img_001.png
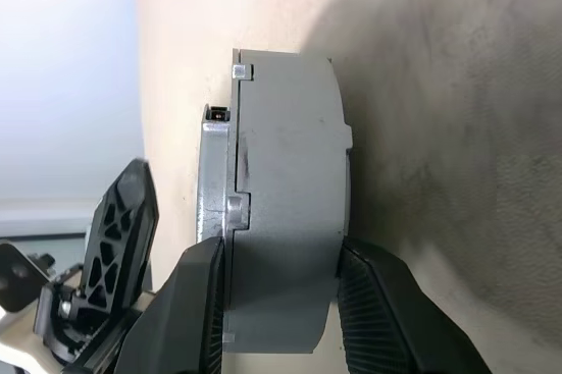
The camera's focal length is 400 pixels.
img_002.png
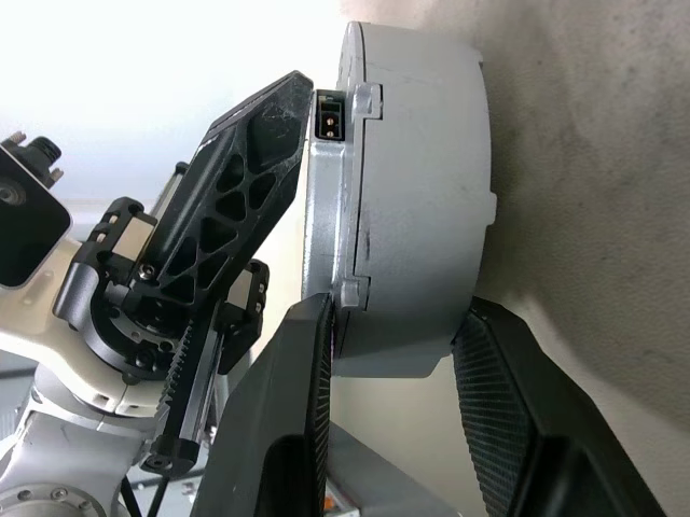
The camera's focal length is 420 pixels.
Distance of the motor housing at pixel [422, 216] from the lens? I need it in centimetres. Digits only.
7.7
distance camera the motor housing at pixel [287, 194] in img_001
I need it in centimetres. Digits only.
8.5
